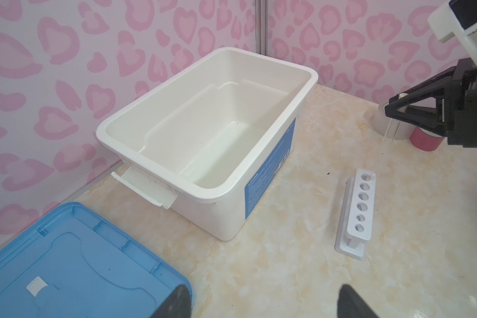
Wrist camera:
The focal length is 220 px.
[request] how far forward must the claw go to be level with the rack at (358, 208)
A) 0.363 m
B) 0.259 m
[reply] B
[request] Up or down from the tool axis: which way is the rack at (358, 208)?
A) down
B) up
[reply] A
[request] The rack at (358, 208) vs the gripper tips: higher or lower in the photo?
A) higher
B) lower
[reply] A
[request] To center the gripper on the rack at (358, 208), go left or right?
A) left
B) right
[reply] B
